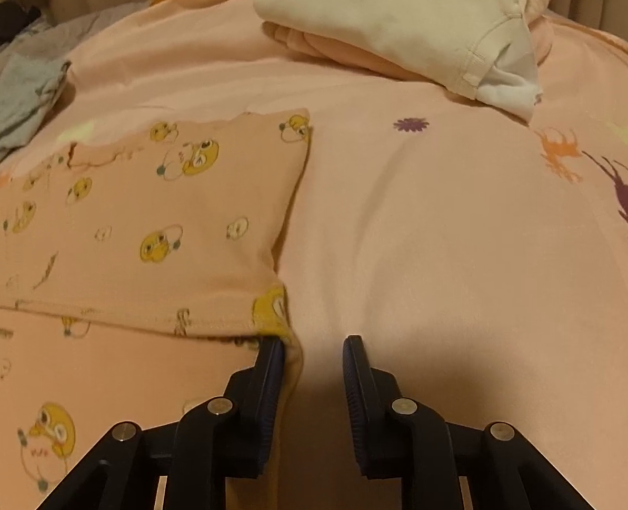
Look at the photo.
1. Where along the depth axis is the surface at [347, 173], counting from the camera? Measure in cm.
17.7 centimetres.
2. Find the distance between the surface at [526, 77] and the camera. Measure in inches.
7.8 inches.
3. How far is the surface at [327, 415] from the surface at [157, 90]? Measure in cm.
38.1 centimetres.
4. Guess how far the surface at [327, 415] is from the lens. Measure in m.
0.099 metres.
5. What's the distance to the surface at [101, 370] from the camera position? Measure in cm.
11.2 centimetres.
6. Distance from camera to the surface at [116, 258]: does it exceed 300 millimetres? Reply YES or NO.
NO.
